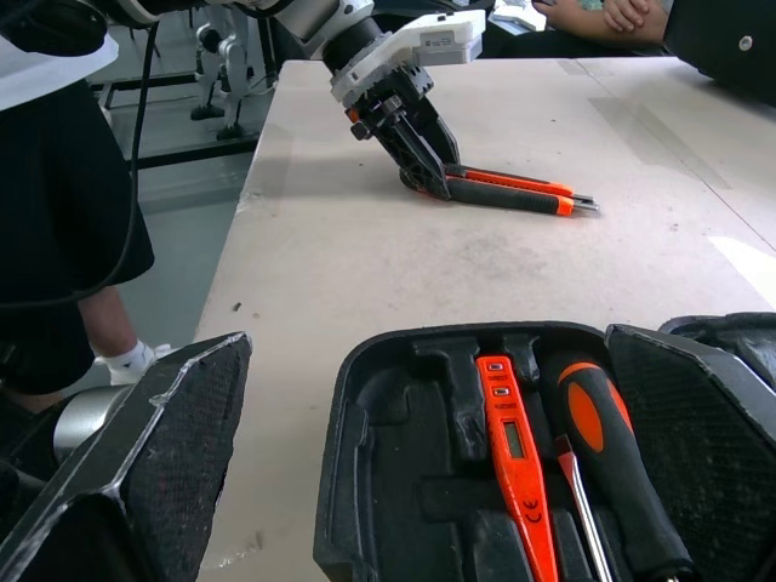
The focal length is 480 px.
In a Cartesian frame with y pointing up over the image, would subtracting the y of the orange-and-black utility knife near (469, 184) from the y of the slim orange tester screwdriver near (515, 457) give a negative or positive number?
negative

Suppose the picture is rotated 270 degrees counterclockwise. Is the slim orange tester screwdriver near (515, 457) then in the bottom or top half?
bottom

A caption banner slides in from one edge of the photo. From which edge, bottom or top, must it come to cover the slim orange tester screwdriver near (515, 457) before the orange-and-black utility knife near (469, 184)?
bottom

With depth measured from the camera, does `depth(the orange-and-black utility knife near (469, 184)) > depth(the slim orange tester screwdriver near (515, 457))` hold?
yes

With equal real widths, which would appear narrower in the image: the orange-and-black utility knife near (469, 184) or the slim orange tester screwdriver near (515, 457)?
the orange-and-black utility knife

